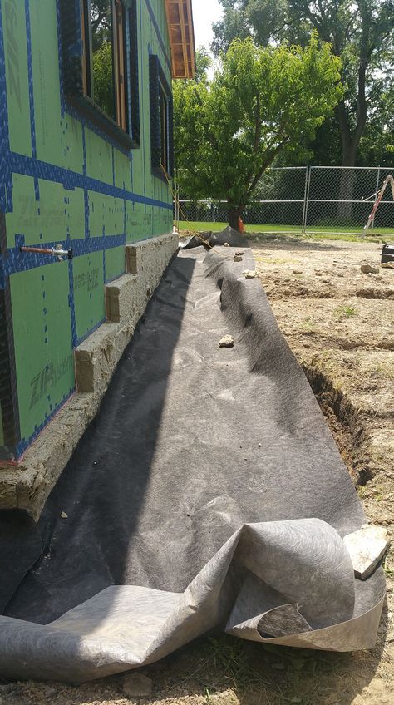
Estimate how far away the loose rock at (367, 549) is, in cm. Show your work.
Edges: (365, 524), (365, 580)
Actual span ~ 21.6 cm
Span in pixels = 580 - 524 = 56 px
Focal length ~ 540 px
Depth = focal length * actual span / span in pixels = 540 * 21.6 / 56 = 208.3 cm
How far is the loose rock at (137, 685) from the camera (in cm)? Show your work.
Edges: (122, 685), (153, 685)
Actual span ~ 9.2 cm
Span in pixels = 153 - 122 = 31 px
Depth = focal length * actual span / span in pixels = 540 * 9.2 / 31 = 160.3 cm
